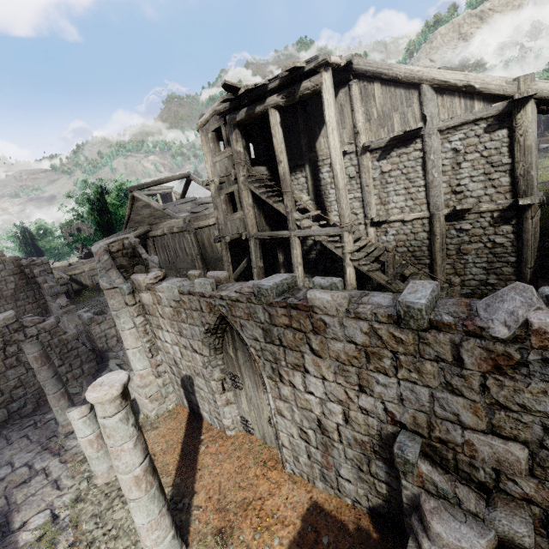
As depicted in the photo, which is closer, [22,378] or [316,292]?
[316,292]

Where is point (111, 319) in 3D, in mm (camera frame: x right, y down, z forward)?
(-7627, 2102, 12812)

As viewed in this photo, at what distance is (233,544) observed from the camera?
5.07m

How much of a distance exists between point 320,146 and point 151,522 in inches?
506

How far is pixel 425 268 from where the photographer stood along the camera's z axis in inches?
428

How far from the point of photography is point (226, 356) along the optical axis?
6840 millimetres

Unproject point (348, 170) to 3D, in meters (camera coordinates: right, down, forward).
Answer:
(3.12, -4.38, 11.55)

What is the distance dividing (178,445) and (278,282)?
5.94 meters

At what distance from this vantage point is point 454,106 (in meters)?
8.96

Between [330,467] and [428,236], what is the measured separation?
8.75 m

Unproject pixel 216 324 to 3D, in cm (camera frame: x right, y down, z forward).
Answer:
(-134, 116, 634)

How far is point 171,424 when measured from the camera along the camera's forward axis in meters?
8.49

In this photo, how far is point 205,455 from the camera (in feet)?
23.1

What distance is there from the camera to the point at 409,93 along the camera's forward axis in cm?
955

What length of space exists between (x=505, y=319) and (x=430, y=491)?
253cm

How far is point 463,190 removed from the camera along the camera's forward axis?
30.6 feet

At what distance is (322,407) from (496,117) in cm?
1002

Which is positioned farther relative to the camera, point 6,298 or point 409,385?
point 6,298

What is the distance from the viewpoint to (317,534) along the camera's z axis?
4848 millimetres

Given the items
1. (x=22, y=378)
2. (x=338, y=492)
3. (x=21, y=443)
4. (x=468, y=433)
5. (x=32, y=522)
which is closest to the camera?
(x=468, y=433)

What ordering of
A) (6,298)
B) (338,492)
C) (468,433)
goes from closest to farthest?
(468,433) → (338,492) → (6,298)

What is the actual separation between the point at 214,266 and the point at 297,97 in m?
11.6

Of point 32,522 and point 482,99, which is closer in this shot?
point 32,522
